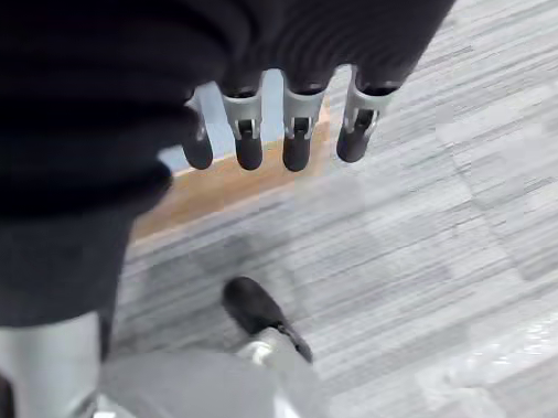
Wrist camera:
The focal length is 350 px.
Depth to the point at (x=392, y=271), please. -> 62.4 cm.
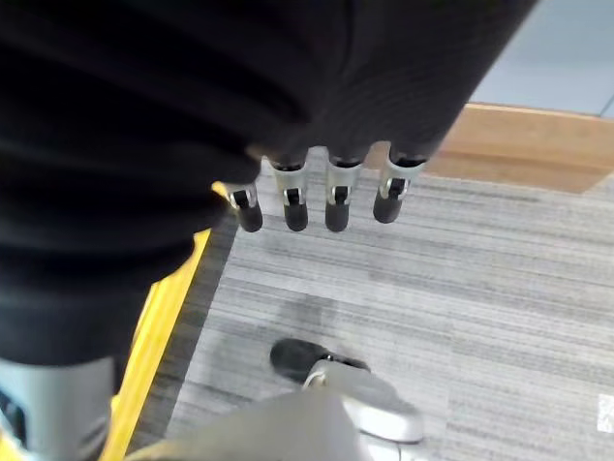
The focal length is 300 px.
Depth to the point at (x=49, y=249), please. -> 6.3 cm.
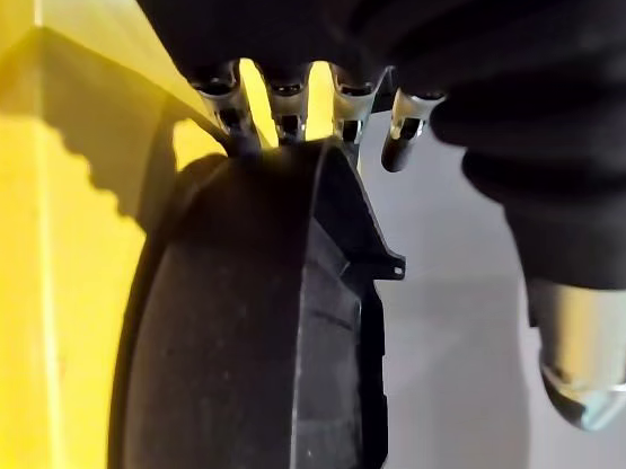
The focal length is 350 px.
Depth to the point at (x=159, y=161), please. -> 13.0 cm.
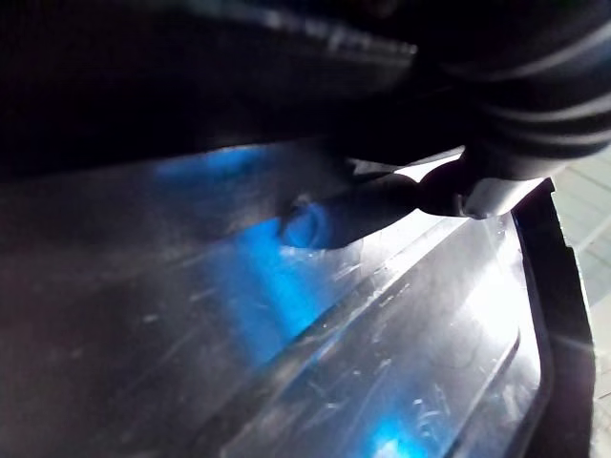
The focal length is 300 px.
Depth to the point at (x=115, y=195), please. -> 6.7 cm.
